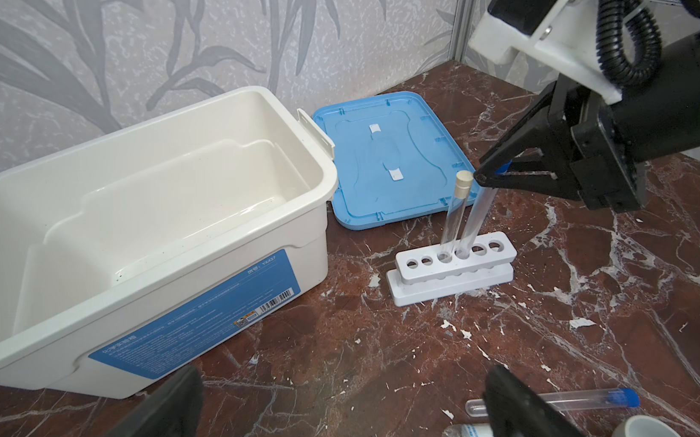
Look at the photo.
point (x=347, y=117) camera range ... 62.8 cm
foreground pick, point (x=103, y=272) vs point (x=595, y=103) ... point (x=595, y=103)
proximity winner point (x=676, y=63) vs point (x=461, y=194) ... point (x=676, y=63)
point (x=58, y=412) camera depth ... 31.1 cm
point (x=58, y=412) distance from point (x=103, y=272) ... 15.8 cm
